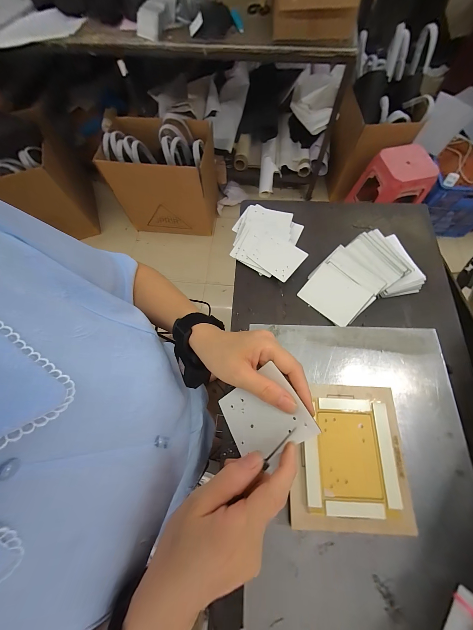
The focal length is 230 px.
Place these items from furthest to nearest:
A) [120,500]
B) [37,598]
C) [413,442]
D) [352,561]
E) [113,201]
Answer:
[113,201] → [413,442] → [352,561] → [120,500] → [37,598]

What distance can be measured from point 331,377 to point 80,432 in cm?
33.7

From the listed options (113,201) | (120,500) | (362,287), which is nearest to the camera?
(120,500)

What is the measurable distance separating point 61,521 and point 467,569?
1.516 ft

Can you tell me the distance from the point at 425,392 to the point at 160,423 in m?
0.396

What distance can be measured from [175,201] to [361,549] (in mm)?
1566

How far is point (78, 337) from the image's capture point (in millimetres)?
203

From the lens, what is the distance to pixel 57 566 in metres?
0.162

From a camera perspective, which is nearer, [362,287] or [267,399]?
[267,399]

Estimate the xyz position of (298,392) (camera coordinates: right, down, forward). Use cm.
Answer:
(5.8, 7.3, 21.5)

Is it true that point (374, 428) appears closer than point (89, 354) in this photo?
No

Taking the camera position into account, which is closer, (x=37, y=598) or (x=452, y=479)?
(x=37, y=598)

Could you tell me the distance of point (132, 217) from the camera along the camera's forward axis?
1627 mm

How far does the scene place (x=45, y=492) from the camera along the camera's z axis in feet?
0.535

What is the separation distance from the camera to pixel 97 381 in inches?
8.18

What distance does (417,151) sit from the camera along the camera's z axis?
4.077 feet

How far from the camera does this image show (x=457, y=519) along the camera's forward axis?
0.303 metres

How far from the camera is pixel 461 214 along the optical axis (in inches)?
58.01

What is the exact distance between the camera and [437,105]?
122.8cm

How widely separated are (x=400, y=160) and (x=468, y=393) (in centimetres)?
147.0

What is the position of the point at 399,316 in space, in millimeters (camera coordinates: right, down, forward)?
(308, 2, 432)

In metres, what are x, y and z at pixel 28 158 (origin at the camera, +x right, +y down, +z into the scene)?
(-1.158, -0.872, 1.274)

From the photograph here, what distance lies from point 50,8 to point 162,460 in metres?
2.045
